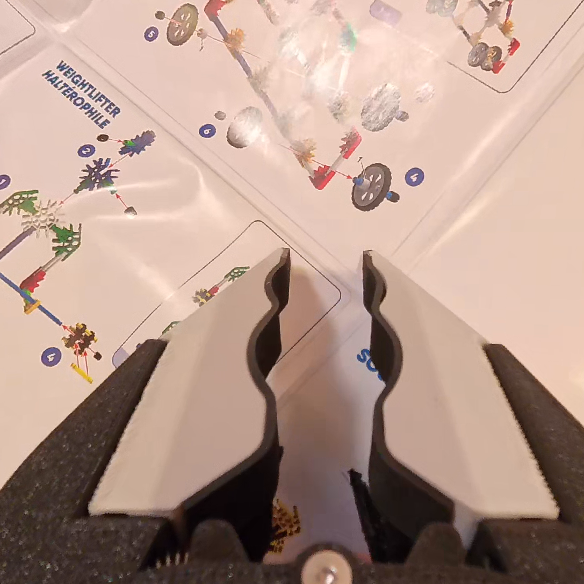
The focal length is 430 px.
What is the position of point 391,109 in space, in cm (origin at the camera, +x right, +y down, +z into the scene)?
(3.8, -6.7, 15.9)

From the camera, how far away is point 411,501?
0.221 feet

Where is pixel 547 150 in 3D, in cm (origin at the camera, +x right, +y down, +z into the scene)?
(8.7, -4.7, 13.9)

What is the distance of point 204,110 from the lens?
186mm

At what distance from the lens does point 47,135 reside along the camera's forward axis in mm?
198

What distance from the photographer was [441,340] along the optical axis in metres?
0.09

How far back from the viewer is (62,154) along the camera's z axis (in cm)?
19.4

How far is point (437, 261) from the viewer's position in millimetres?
148

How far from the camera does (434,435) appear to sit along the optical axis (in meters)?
0.07

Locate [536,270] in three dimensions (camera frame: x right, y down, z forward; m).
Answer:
(0.082, -0.007, 0.136)

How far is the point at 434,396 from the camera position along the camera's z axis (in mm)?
78

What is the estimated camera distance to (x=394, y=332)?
9.6 cm
